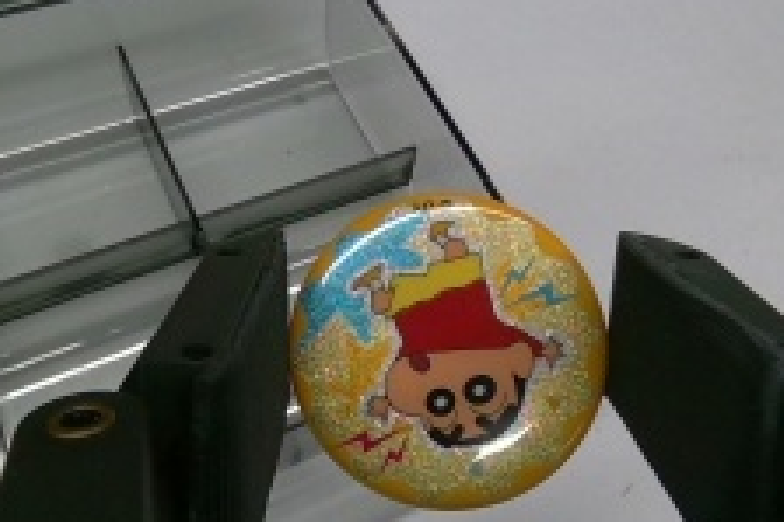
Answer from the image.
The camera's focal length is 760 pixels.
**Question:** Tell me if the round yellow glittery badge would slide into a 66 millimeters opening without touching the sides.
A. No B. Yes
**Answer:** B.

